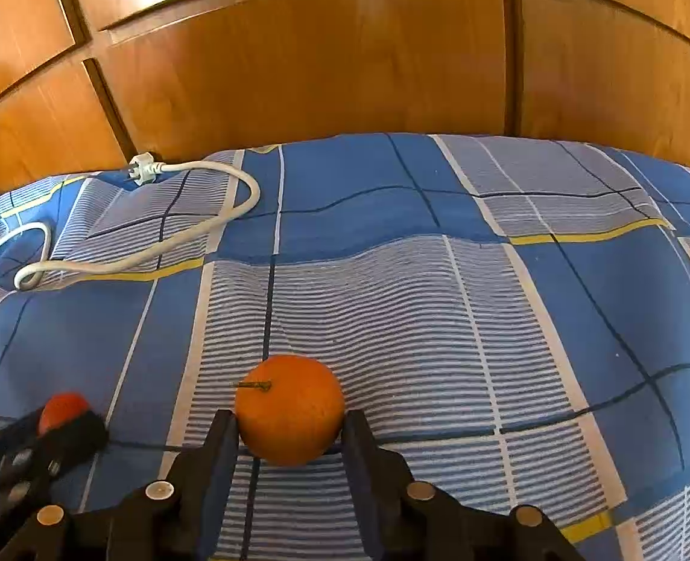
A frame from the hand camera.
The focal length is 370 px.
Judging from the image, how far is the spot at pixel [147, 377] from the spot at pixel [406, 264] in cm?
roughly 13.8 centimetres
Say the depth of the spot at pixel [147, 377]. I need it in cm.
roughly 15.3 centimetres
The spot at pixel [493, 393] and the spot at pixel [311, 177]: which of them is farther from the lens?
the spot at pixel [311, 177]
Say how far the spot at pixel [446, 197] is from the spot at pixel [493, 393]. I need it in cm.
roughly 13.6 centimetres
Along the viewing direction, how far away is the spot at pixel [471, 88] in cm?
roughly 30.6 centimetres
